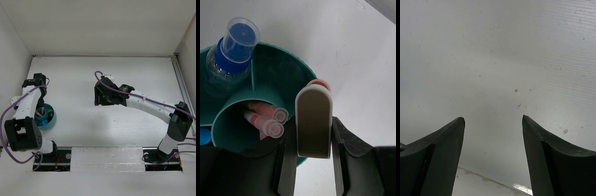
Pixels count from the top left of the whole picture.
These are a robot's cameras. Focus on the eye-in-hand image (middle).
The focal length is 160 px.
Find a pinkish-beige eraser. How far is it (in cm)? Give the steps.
Pixel: (313, 122)
Edges: (295, 118), (332, 118)
Size in pixels = 332 − 295 = 37 px
Real size ≈ 2.7 cm
Distance from the camera = focal length × real size ÷ size in pixels = 160 × 2.7 ÷ 37 = 11.7 cm
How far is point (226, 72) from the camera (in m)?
0.139
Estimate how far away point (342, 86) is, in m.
0.279
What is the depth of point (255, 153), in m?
0.064
